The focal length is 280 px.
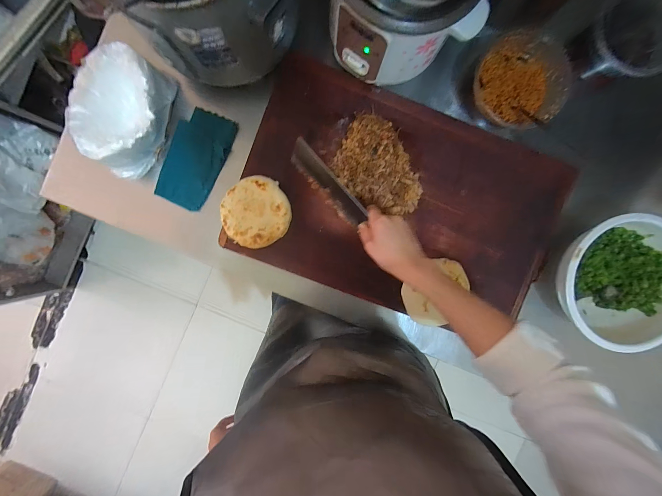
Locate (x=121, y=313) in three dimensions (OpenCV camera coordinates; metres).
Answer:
(-1.037, 0.326, 1.385)

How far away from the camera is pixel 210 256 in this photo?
1.290 m

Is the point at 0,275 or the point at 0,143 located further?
the point at 0,275

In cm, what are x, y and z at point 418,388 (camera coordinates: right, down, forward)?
(12.2, 19.6, 39.0)

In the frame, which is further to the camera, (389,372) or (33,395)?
(33,395)

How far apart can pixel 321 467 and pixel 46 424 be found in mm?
1824

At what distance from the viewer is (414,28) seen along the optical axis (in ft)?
1.217

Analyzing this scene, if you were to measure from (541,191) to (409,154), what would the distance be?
0.827 feet

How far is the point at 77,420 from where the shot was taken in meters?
1.351

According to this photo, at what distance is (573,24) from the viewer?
1.716ft

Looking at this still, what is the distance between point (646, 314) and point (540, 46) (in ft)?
1.759

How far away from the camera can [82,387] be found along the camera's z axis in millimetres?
1368

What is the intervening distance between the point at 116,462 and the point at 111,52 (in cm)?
174.8

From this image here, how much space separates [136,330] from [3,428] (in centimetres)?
63.9

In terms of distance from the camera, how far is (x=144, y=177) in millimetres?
530

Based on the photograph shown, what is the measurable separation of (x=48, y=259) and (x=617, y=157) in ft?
6.061

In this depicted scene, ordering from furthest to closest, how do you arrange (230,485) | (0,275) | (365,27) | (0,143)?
(0,275)
(0,143)
(365,27)
(230,485)

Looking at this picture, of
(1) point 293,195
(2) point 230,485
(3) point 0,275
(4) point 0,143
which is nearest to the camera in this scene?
(2) point 230,485

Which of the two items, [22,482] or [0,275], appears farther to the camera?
[22,482]

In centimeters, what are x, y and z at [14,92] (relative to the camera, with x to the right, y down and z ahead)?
(-88.0, -43.3, 77.7)

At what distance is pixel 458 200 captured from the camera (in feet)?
1.750

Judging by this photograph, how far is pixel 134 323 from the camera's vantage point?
1421mm

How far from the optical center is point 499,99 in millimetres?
511
